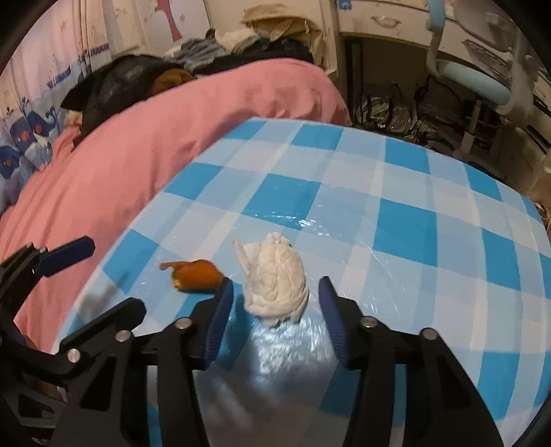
Input: how far away is the point at (378, 159) from the camera in this shot
Report lengths in millimetres. Roughly is fine.
Output: 210 mm
Input: Work out how far the point at (456, 246) is from the crumpled tissue at (275, 279). Report lengths in millimetres. Roughly is fine.
Output: 157 mm
Input: Could you figure out which of the point at (456, 246) and the point at (142, 163) is farther away?
Output: The point at (142, 163)
Input: Guess how far the crumpled tissue at (275, 279) is from the lens. Report lengths in millimetres. Roughly is fine.
Output: 124 mm
Input: Tell me how much more distant the point at (392, 175) is than the point at (258, 352). Report lengths in millimetres. Roughly is fine.
Output: 76 mm
Input: closer one? the point at (201, 177) / the point at (278, 282)
Output: The point at (278, 282)
Input: Estimate the distance that separates the point at (258, 352) and the point at (142, 163). Report lengths in millimetres. Roughly is fine.
Output: 261 mm
